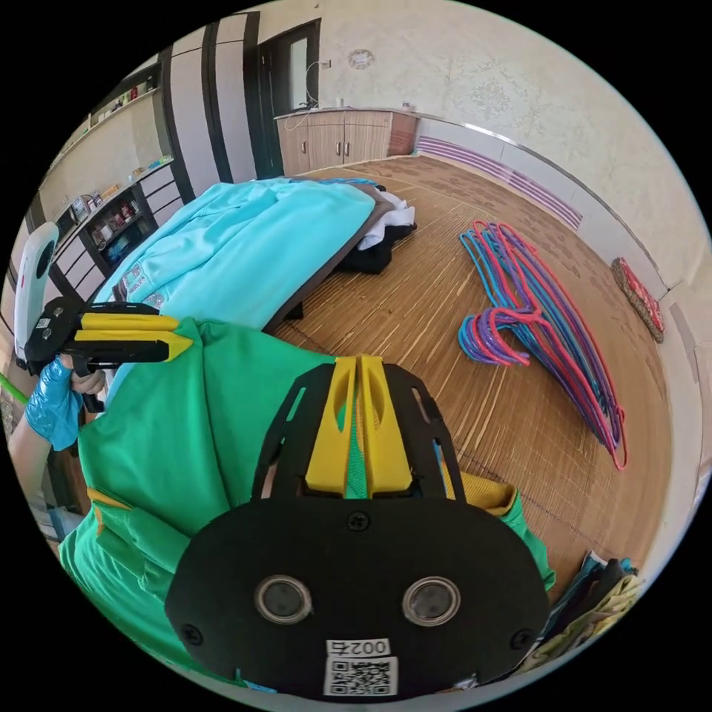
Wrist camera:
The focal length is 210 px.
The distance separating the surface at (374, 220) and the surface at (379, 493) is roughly 366 millimetres.
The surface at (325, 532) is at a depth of 41 millimetres.
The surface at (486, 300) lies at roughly 312 millimetres from the camera.
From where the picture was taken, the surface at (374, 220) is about 300 millimetres away.
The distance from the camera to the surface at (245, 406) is 186 millimetres.
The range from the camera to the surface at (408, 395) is 90 millimetres.
